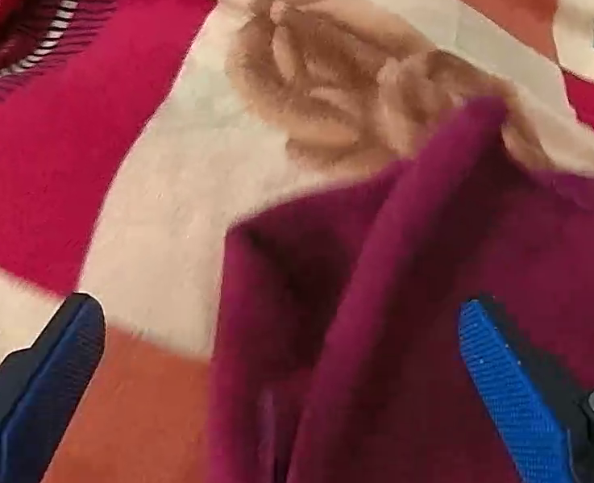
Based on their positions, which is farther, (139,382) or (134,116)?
(134,116)

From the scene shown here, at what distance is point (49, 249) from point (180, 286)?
0.058m

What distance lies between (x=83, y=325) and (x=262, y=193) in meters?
0.101

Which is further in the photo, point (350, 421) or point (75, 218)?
point (75, 218)

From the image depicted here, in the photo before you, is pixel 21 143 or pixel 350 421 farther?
pixel 21 143

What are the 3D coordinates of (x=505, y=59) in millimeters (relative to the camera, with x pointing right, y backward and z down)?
(132, -276, -109)

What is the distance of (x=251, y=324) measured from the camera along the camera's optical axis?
0.138m

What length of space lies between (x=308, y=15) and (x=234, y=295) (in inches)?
6.52

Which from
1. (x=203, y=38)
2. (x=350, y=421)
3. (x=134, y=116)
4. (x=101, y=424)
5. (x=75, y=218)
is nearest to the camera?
(x=350, y=421)

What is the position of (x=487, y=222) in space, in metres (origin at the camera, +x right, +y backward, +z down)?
(0.065, -0.163, -0.005)

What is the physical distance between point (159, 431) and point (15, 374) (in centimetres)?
9.4

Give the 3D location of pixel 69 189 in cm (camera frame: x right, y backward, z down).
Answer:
(-9.4, -19.0, -1.9)

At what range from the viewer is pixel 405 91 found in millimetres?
228

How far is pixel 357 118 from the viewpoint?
0.732 feet

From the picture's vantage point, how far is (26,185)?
0.192 metres

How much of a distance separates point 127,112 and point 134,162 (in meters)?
0.032

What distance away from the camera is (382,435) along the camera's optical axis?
0.139m

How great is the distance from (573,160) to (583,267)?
0.320ft

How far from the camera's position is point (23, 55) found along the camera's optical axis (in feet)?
0.896

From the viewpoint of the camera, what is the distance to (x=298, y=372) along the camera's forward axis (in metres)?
0.139

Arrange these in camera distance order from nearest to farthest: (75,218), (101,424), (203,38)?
(101,424), (75,218), (203,38)

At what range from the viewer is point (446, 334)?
148 millimetres

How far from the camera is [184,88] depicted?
0.219 m
